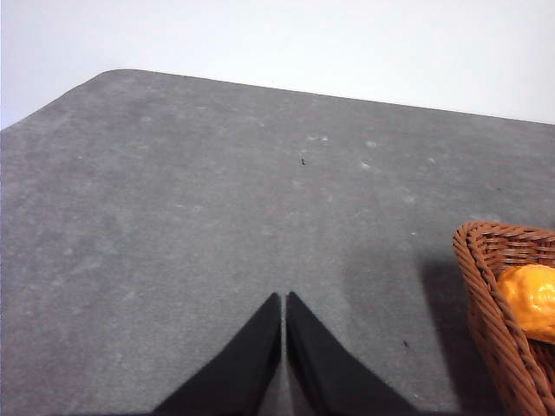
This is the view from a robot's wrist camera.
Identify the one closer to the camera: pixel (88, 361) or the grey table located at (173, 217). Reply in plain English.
Comparing pixel (88, 361) and the grey table located at (173, 217), the smaller distance from the camera belongs to pixel (88, 361).
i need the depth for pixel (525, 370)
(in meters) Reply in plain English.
Pixel (525, 370) has a depth from the camera of 0.181 meters.
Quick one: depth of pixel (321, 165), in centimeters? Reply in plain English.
The range from the camera to pixel (321, 165) is 48.2 centimeters.
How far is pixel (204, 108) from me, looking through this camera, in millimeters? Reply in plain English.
Pixel (204, 108) has a depth from the camera of 597 millimeters.
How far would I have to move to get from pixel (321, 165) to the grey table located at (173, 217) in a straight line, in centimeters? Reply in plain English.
Straight-line distance, pixel (321, 165) to the grey table located at (173, 217): 19.9 centimeters.
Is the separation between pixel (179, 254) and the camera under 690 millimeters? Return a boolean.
true
